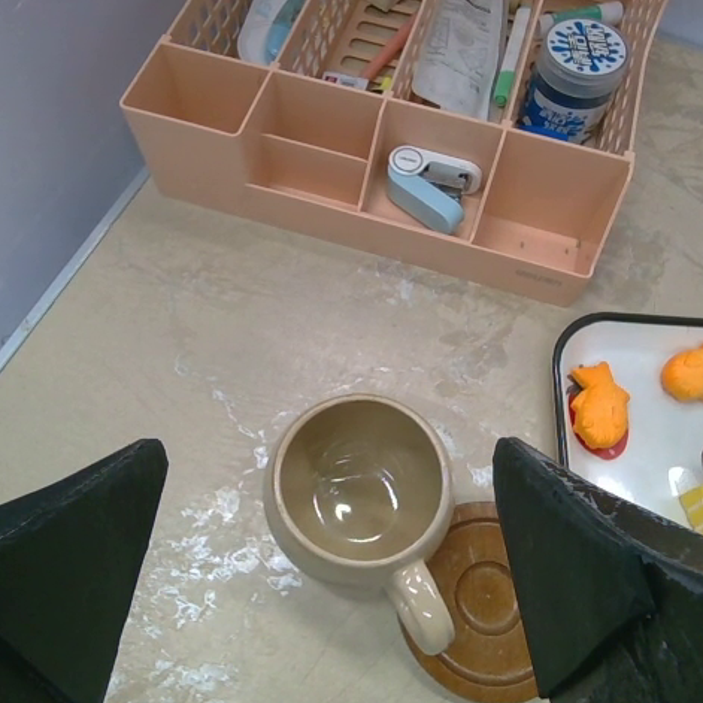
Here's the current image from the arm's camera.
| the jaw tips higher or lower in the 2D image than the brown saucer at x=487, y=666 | higher |
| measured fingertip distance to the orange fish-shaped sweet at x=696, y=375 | 12.8 in |
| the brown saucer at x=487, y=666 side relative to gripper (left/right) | right |
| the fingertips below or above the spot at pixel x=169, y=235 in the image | below |
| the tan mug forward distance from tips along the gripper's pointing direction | 3.5 in |
